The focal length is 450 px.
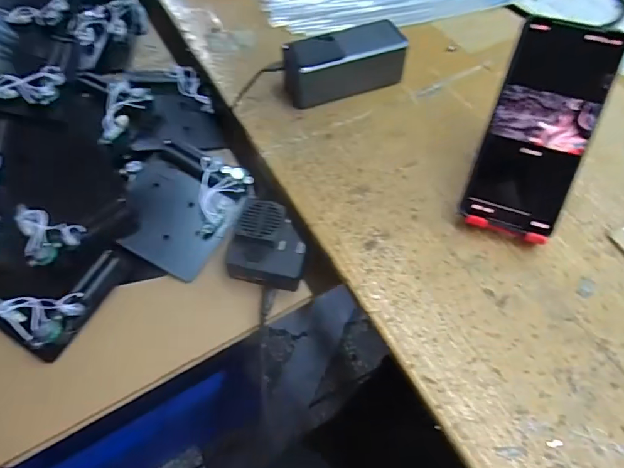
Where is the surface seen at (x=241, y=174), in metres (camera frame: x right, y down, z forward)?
(-0.075, -0.064, 0.476)

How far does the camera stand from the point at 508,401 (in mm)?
315

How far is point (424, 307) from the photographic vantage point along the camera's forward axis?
1.162 ft

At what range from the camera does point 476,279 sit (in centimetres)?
36.7

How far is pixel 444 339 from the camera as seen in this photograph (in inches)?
13.35

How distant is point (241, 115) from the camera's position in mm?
482

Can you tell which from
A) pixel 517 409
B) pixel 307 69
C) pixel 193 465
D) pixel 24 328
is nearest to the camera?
pixel 517 409

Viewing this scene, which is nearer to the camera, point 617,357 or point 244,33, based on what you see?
point 617,357

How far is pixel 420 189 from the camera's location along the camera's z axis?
1.386 ft

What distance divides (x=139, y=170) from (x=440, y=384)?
1.170 ft

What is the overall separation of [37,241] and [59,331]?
0.293 ft

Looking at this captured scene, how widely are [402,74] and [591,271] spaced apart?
0.283m

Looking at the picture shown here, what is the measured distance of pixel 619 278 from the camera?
36.6 centimetres

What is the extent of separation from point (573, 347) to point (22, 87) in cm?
58.9

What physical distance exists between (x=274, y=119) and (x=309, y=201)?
0.395 ft

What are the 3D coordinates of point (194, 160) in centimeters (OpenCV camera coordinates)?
(-12.5, -7.8, 47.4)

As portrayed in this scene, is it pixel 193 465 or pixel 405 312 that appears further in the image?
pixel 193 465

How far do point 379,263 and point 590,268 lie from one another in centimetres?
17.5

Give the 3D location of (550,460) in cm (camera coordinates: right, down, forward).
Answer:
(15.8, 14.9, 29.5)

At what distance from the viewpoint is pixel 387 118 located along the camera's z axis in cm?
47.5

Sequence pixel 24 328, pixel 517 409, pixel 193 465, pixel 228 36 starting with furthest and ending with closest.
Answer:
pixel 193 465, pixel 228 36, pixel 24 328, pixel 517 409

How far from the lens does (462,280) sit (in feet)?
1.207

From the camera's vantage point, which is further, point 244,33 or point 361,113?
point 244,33
